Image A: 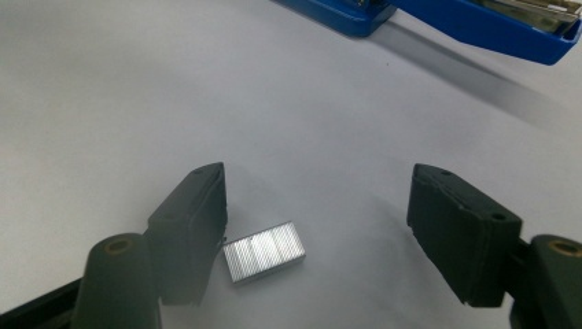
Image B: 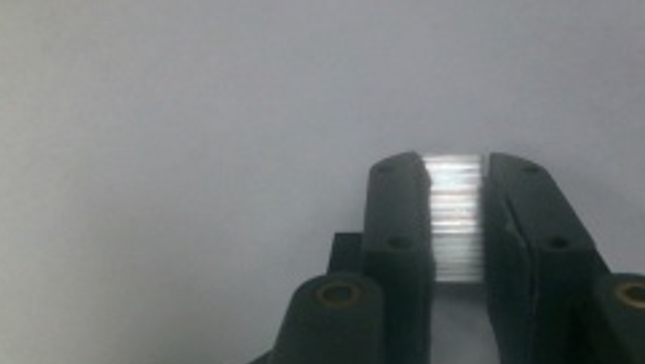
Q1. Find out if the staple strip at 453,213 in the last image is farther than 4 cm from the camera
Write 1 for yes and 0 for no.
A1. 1

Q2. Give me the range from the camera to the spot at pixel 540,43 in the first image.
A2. 12.5 cm.

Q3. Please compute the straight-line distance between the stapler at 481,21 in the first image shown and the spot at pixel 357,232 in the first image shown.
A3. 11.1 cm.

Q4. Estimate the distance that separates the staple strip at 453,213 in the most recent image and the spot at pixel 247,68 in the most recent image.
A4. 5.9 cm.

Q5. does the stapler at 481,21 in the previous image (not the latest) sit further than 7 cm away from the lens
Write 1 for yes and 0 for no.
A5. 1

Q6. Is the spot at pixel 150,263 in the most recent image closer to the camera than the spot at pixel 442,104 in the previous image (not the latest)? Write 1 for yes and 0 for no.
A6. 1

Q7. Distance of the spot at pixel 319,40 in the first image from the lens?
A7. 16.2 cm.

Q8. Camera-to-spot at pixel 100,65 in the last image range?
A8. 13.4 cm.

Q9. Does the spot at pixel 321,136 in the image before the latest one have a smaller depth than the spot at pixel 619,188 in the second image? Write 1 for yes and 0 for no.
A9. 0

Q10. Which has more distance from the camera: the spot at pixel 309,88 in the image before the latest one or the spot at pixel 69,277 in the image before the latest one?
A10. The spot at pixel 309,88 in the image before the latest one.

